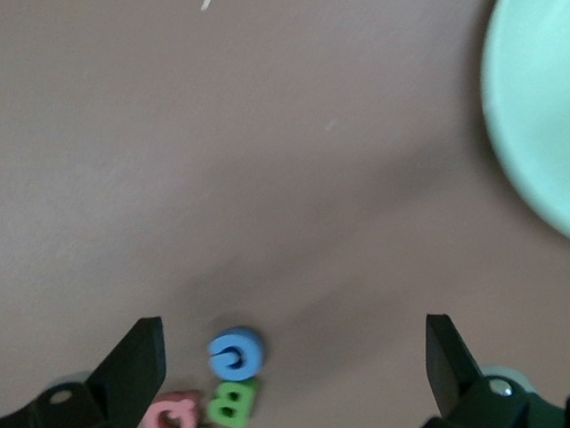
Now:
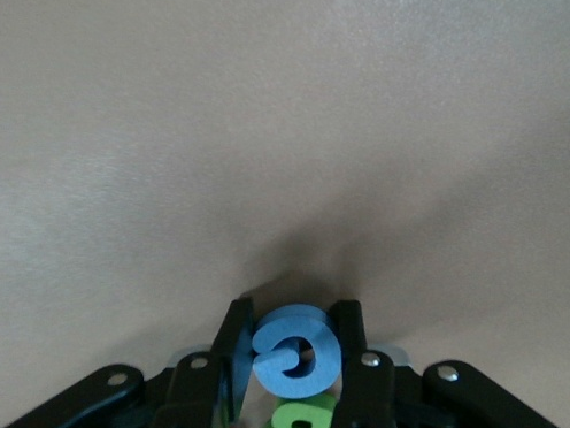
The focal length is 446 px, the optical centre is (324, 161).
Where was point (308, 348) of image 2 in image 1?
[240, 352]
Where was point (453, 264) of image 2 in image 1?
[323, 311]
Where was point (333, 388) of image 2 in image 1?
[258, 376]
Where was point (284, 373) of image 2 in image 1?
[227, 366]
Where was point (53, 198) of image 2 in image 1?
[100, 258]
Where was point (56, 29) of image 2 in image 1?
[108, 167]
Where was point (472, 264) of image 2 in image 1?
[334, 311]
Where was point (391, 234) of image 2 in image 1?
[289, 292]
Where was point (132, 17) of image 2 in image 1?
[150, 164]
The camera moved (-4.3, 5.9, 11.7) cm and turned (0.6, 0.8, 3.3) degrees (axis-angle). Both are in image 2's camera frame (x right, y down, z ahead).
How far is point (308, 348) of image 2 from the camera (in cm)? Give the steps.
Same point in image 1: (240, 352)
Lens distortion: small
Corrected for the turn = (240, 352) rotated by (-0.6, -0.8, -3.3) degrees = (244, 363)
Shift in x = 244 − 308 = -64 px
Pixels from centre = 244 − 324 = -80 px
Depth = (focal length × move right − pixels from centre × move ahead) ÷ shift = (446 × (-4.3) − (-80) × 11.7) ÷ (-64) = (-1917.8 − (-936)) ÷ (-64) = -981.8 ÷ (-64) = 15.3 cm
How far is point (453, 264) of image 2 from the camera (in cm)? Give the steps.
Same point in image 1: (323, 311)
Lens distortion: small
Corrected for the turn = (323, 311) rotated by (-0.6, -0.8, -3.3) degrees = (326, 316)
Shift in x = 326 − 453 = -127 px
Pixels from centre = 326 − 324 = 2 px
Depth = (focal length × move right − pixels from centre × move ahead) ÷ shift = (446 × (-4.3) − 2 × 11.7) ÷ (-127) = (-1917.8 − 23.4) ÷ (-127) = -1941.2 ÷ (-127) = 15.3 cm
